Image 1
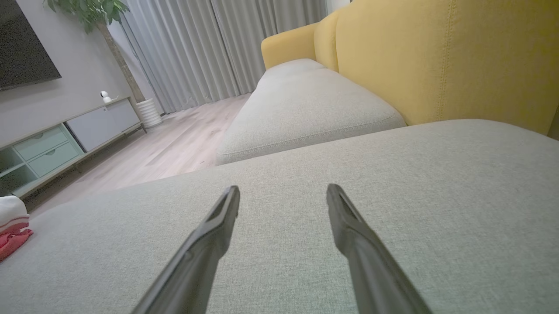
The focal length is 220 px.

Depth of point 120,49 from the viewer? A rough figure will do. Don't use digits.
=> Two hundred ninety-six centimetres
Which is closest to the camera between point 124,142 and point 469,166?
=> Point 469,166
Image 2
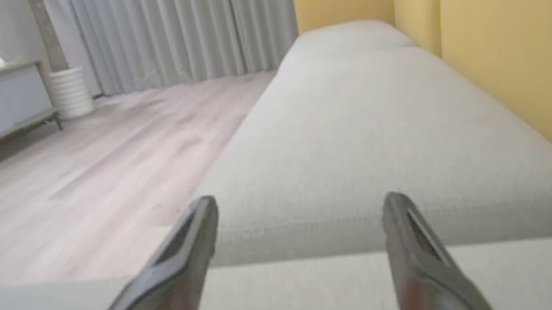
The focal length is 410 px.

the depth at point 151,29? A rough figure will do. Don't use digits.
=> Three hundred sixty-nine centimetres
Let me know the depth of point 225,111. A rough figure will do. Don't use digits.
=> Two hundred fifty-four centimetres
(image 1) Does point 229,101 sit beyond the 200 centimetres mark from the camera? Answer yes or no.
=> Yes
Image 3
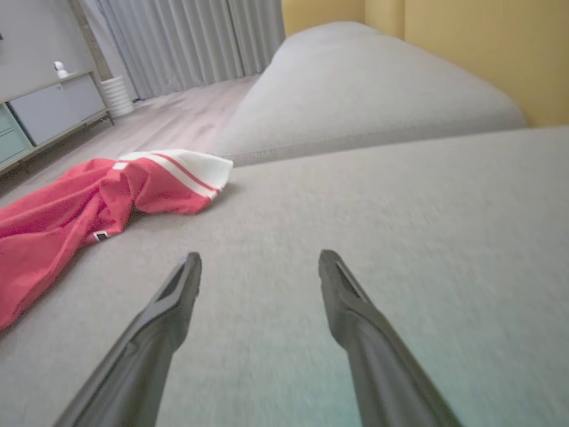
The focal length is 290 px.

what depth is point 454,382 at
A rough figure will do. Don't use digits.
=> Thirteen centimetres
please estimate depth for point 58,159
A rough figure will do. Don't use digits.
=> Two hundred twelve centimetres
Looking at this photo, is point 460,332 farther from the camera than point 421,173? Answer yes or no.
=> No
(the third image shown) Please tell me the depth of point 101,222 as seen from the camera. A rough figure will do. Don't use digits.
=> Twenty-seven centimetres
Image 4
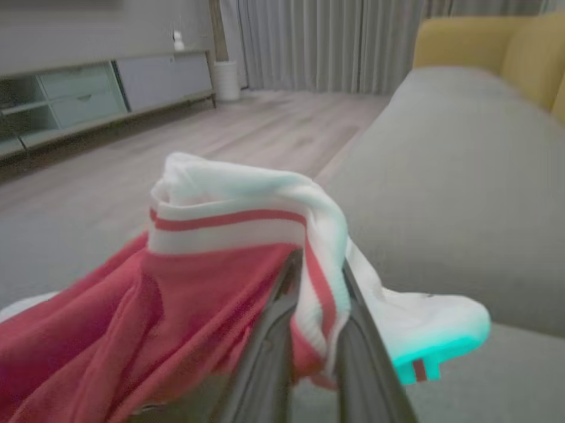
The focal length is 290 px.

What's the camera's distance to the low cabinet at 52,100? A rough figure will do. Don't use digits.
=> One hundred seventy-two centimetres
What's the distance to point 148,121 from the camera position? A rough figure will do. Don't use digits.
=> Two hundred sixty centimetres
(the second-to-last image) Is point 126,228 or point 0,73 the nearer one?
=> Point 126,228
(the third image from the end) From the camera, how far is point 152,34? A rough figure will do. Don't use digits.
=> Three hundred seventy-one centimetres
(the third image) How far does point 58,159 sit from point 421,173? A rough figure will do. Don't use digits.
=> Two hundred sixty-six centimetres
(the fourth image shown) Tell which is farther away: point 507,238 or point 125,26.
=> Point 125,26
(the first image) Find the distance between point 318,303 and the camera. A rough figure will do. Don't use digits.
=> Seventeen centimetres
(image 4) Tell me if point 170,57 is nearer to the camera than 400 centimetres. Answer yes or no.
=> Yes
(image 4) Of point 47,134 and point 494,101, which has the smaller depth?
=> Point 494,101
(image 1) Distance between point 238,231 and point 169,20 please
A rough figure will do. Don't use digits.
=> Three hundred ninety-six centimetres
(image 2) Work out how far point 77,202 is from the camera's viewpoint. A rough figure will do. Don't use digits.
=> One hundred sixty-one centimetres
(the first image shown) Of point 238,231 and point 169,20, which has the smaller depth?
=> Point 238,231
